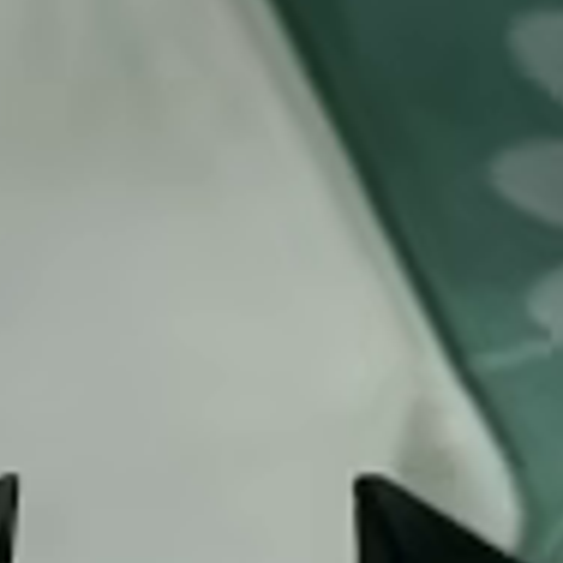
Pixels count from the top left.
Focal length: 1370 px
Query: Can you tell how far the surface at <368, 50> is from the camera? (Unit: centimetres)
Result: 20.4
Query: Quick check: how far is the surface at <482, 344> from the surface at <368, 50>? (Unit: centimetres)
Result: 4.8
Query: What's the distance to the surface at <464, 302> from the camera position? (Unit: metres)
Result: 0.212
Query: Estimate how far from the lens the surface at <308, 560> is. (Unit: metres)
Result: 0.262
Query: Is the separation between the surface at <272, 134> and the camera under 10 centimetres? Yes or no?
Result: No
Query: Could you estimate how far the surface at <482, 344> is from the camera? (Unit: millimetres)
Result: 214
